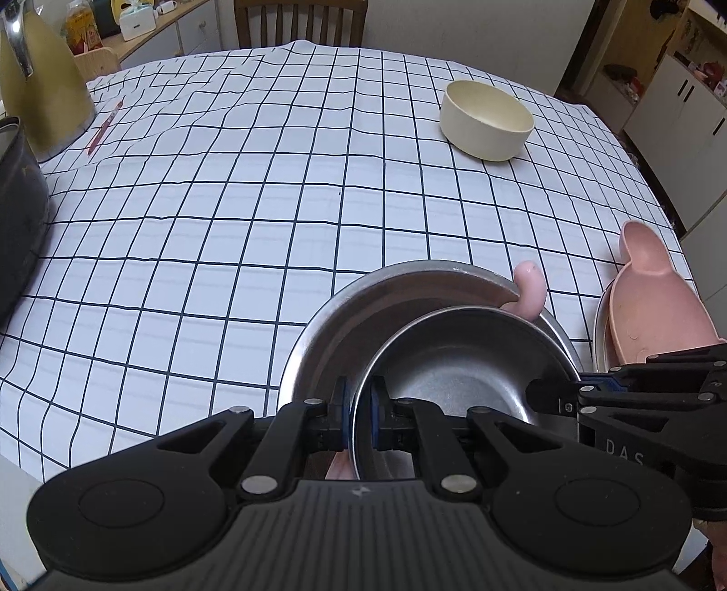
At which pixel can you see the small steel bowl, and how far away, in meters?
(459, 364), 0.176 meters

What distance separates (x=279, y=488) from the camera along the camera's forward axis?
0.190 ft

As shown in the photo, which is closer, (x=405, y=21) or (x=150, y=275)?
(x=150, y=275)

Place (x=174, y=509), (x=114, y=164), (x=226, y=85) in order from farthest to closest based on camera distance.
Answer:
1. (x=226, y=85)
2. (x=114, y=164)
3. (x=174, y=509)

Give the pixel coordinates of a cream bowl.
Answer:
(486, 119)

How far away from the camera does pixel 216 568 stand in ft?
0.120

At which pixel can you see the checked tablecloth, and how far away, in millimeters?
(255, 200), 294 millimeters

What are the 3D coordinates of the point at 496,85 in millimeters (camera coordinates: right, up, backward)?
(237, 376, -463)

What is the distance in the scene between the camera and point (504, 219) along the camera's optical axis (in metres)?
0.311

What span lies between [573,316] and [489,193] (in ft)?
0.498

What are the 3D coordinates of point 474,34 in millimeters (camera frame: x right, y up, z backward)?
(403, 941, -861)

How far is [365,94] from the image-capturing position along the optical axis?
15.52 inches

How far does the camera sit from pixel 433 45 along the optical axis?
927 millimetres

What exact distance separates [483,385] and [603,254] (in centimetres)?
26.5

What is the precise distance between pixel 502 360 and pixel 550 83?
138.3 cm

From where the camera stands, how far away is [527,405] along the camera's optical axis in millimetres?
170

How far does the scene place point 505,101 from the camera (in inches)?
13.58

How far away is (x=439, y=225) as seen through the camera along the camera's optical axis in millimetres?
299

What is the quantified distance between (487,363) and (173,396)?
0.208 metres

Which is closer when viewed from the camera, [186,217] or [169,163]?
[186,217]
